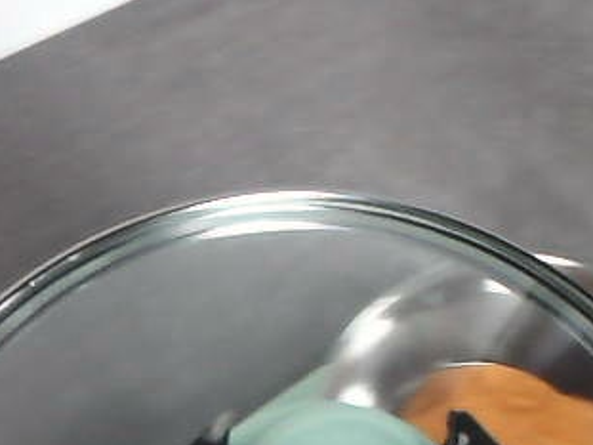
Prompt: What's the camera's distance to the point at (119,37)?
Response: 59.4 cm

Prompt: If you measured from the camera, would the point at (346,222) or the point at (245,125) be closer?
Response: the point at (346,222)

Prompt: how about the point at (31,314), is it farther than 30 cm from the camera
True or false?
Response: false

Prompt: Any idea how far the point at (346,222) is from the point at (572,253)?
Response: 38.0 cm

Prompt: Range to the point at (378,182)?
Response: 54.1 cm

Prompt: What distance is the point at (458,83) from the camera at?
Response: 58.8 cm

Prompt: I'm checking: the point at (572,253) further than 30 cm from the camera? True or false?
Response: true

